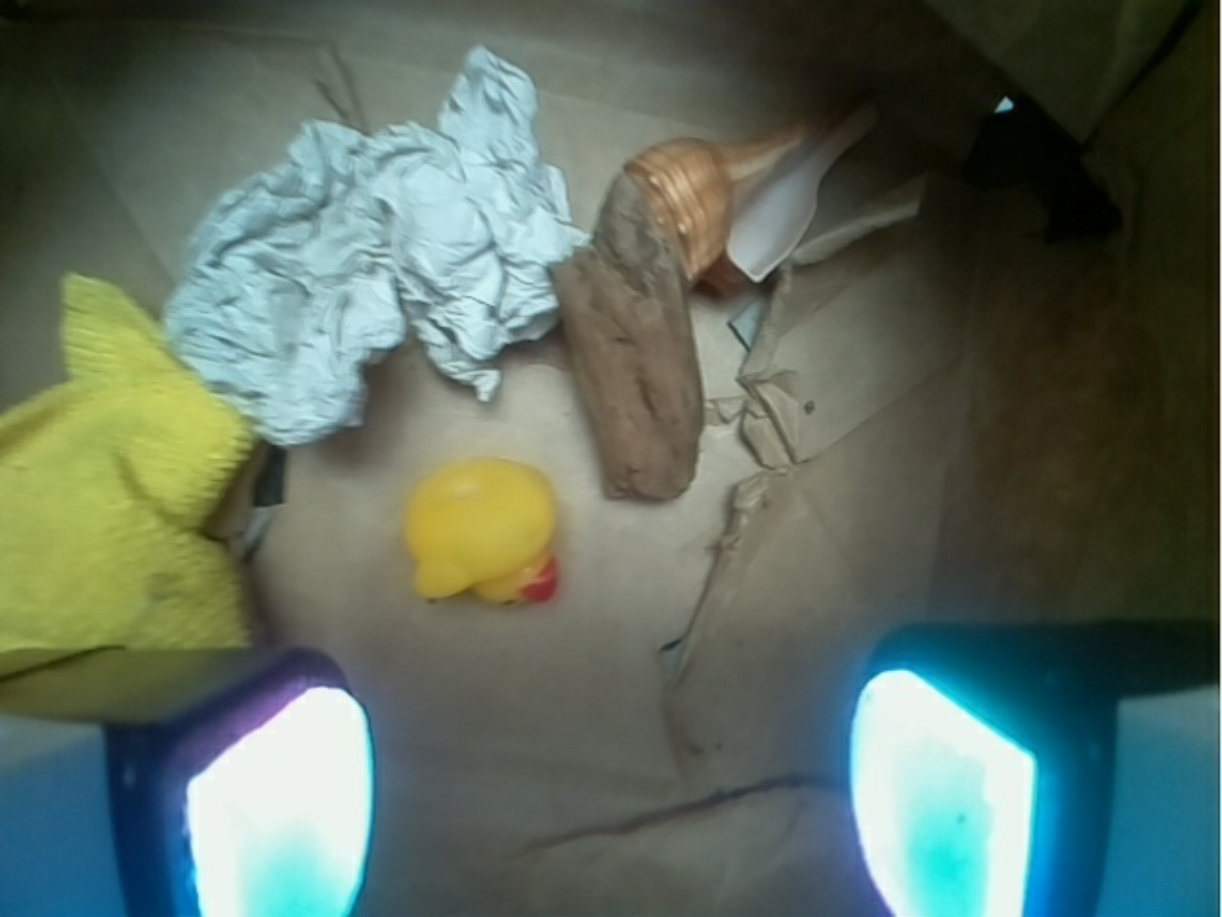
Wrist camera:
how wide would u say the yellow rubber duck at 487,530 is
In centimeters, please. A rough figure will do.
approximately 3 centimeters

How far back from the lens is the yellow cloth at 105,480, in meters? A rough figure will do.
approximately 0.10 meters

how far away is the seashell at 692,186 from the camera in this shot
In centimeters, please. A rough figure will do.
approximately 11 centimeters

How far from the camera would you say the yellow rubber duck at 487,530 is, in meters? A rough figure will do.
approximately 0.12 meters

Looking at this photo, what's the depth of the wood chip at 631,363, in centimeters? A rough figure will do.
approximately 11 centimeters

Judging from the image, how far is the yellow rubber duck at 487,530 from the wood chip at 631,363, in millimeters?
approximately 42 millimeters

